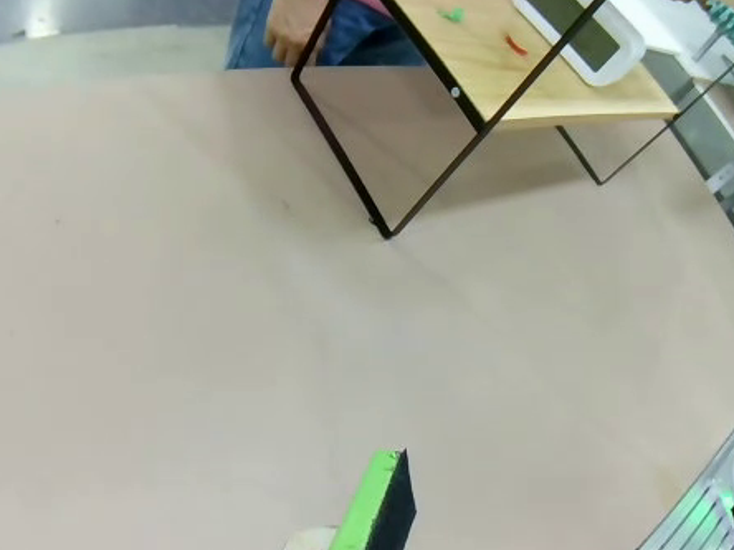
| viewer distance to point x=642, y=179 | 0.915 m |
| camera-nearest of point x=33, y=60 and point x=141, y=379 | Point x=141, y=379 |
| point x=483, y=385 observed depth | 0.603 m |
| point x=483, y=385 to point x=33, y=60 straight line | 1.517 m |
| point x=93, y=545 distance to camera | 0.312 m |
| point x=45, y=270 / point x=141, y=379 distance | 0.111 m |
